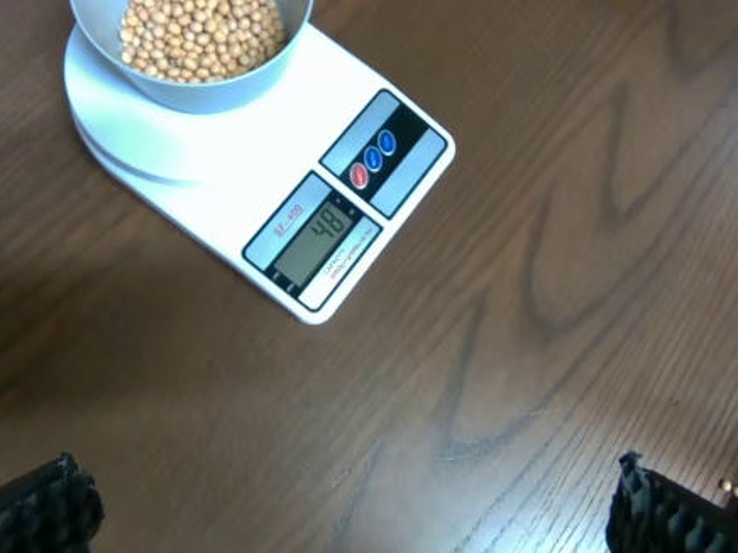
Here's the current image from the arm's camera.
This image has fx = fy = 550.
[INFO] end effector centering move for the bowl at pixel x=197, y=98: 8.0 cm to the left, 4.4 cm up
[INFO] the scale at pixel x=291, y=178 left/right of gripper: left
[INFO] the bowl camera range: 27.7 cm
[INFO] the scale depth along approach from the jaw tips: 25.2 cm
